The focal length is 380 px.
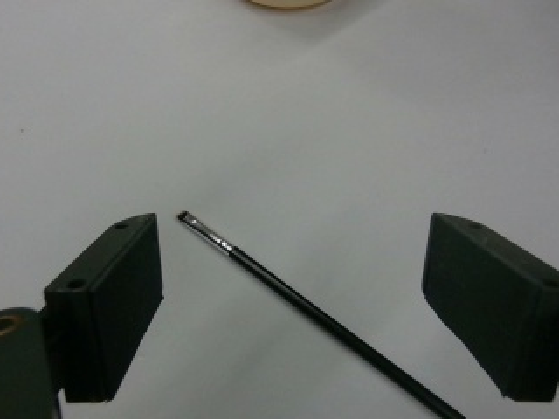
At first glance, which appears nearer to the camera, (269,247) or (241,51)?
(269,247)

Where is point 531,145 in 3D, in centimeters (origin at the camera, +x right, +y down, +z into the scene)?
(13.8, -3.5, 21.2)

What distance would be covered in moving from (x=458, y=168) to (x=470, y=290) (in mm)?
139

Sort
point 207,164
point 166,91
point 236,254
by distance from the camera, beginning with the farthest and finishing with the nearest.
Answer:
point 166,91, point 207,164, point 236,254

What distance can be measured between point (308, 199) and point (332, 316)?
0.197ft

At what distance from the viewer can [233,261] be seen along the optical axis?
0.579 feet

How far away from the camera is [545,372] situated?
0.226 ft

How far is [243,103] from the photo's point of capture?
0.751ft

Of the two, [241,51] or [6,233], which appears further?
[241,51]

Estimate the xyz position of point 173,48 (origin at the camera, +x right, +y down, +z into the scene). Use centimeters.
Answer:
(-7.3, -11.1, 25.7)

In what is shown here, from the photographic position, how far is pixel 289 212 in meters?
0.190

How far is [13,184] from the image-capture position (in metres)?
0.199

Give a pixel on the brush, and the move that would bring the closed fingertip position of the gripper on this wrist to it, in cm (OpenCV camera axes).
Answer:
[313, 306], offset (1.0, 3.4, 5.0)

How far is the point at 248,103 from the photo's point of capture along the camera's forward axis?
229 millimetres

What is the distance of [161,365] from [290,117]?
0.148 meters

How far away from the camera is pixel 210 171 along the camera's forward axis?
0.665ft

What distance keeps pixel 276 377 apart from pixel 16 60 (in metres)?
0.269

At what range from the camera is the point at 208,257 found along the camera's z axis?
17.7 cm
